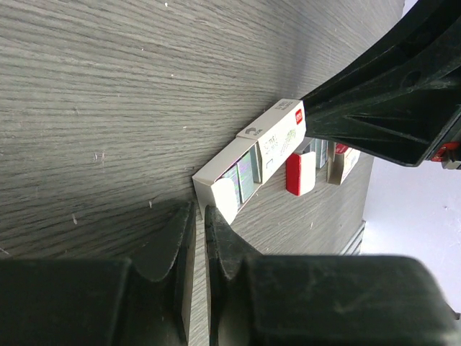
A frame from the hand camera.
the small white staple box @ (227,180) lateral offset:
right: 1.4 cm
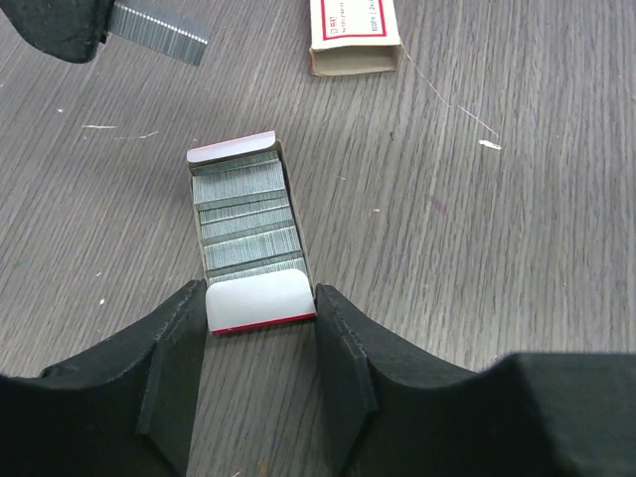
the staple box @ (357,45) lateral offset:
right: 4.0 cm
